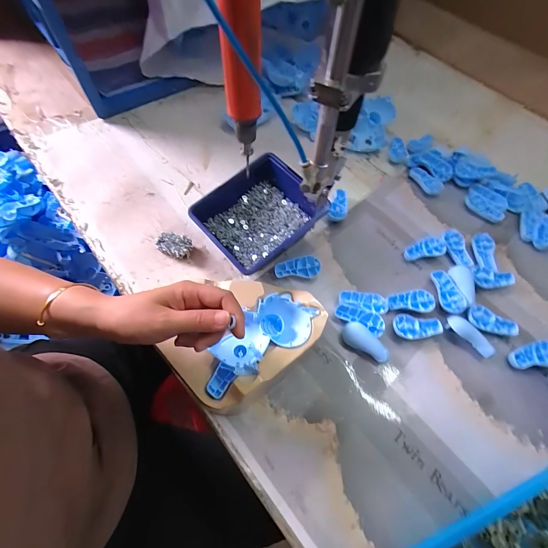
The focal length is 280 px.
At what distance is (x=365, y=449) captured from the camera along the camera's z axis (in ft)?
1.116

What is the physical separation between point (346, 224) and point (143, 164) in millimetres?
389

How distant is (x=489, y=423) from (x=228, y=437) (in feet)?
1.071

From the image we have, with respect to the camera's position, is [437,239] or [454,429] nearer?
[454,429]

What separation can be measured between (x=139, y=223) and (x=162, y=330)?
28.2cm

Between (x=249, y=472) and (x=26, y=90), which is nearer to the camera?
(x=249, y=472)

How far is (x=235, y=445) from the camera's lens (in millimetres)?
331

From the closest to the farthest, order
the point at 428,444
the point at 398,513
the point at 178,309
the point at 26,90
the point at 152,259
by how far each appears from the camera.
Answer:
the point at 178,309
the point at 398,513
the point at 428,444
the point at 152,259
the point at 26,90

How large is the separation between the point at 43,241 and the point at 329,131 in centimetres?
70.9

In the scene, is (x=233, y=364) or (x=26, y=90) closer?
(x=233, y=364)

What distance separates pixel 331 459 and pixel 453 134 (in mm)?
685

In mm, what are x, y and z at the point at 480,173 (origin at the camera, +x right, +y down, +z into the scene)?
(382, -186, 524)

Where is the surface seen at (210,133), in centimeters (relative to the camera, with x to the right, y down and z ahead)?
(-13.3, -29.5, 59.5)

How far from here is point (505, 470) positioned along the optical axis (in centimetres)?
32.9

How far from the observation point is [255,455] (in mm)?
325

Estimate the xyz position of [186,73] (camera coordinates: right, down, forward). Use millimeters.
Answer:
(-192, -444, 626)

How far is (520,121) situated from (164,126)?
792 millimetres

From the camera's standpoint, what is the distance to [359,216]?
499 millimetres

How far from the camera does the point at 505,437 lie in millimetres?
351

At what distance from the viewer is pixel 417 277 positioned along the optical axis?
44.9 cm

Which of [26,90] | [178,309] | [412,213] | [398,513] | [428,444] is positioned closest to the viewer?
[178,309]

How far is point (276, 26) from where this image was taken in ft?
2.066

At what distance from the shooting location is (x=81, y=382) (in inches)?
14.14
